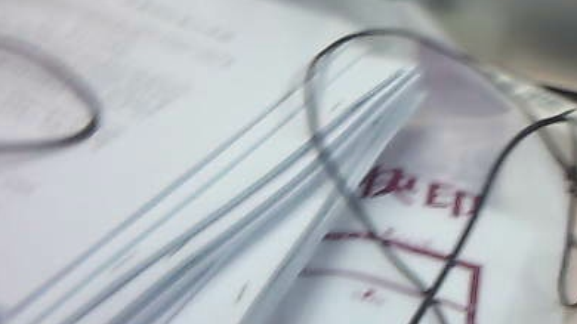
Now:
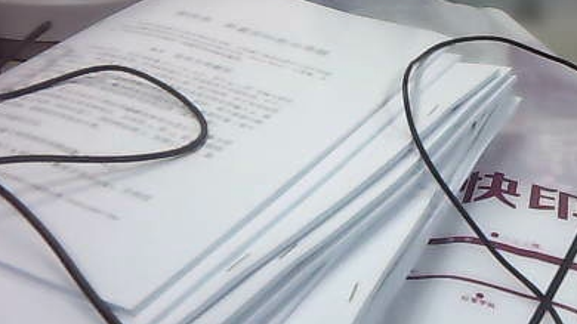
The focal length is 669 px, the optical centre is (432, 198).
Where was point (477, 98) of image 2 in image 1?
[379, 96]
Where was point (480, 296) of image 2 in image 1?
[369, 293]
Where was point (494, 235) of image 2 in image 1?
[388, 232]
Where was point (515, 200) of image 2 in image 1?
[411, 197]
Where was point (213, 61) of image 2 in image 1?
[108, 40]
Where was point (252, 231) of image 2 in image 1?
[140, 230]
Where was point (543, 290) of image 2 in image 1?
[429, 287]
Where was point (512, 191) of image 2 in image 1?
[409, 188]
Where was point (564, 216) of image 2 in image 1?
[456, 214]
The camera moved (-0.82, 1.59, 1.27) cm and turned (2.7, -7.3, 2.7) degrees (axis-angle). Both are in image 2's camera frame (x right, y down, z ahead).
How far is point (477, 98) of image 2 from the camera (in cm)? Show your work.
Match in image 1: (379, 96)
Lens distortion: small
With the camera's turn undone = (379, 96) rotated by (-2.7, 7.3, -2.7) degrees = (460, 129)
Parallax in y = 129 - 98 = 31 px
Pixels from centre = 129 - 198 = -69 px
Depth = (focal length × move down - pixels from centre × move ahead) / parallax = (669 × 1.59 - (-69) × 1.27) / 31 = (1063.71 - (-87.63)) / 31 = 1151.34 / 31 = 37.1 cm
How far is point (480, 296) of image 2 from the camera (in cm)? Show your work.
Match in image 1: (369, 293)
Lens distortion: small
With the camera's turn undone = (369, 293) rotated by (-2.7, 7.3, -2.7) degrees = (460, 326)
Parallax in y = 326 - 296 = 30 px
Pixels from centre = 326 - 198 = 128 px
Depth = (focal length × move down - pixels from centre × move ahead) / parallax = (669 × 1.59 - 128 × 1.27) / 30 = (1063.71 - 162.56) / 30 = 901.15 / 30 = 30.0 cm
